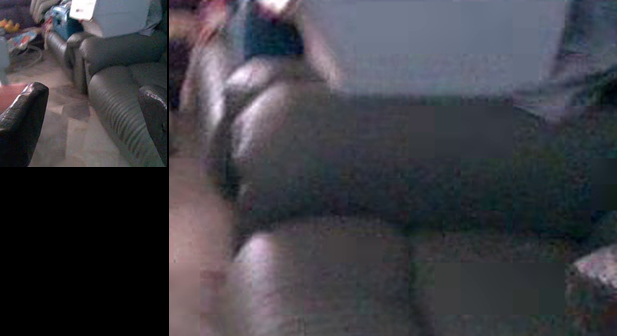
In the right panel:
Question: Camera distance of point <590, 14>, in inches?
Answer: around 39.3 inches

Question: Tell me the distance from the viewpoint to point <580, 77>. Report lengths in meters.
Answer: around 1.016 meters

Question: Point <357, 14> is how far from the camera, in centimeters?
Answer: around 89.1 centimeters

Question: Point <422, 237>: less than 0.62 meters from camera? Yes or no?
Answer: no

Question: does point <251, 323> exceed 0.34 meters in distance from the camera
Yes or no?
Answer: yes

